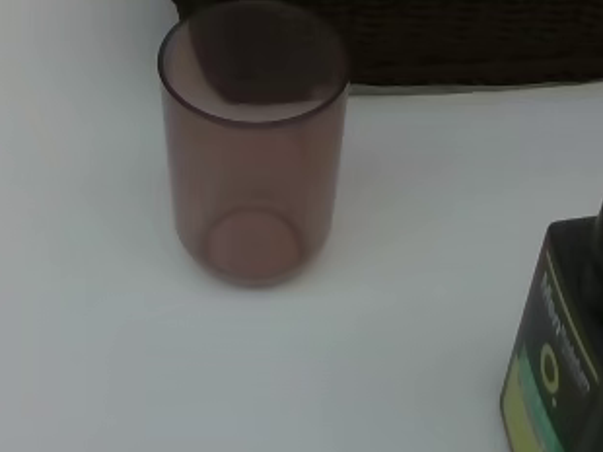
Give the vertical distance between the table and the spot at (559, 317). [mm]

86 millimeters.

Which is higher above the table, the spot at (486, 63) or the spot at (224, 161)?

The spot at (224, 161).

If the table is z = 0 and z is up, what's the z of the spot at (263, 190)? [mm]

60 millimeters.

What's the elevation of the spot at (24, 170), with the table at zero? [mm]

0 millimeters.

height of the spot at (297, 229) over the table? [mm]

32 millimeters.

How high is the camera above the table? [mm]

370 millimeters.

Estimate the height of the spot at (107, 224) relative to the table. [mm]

0 millimeters.

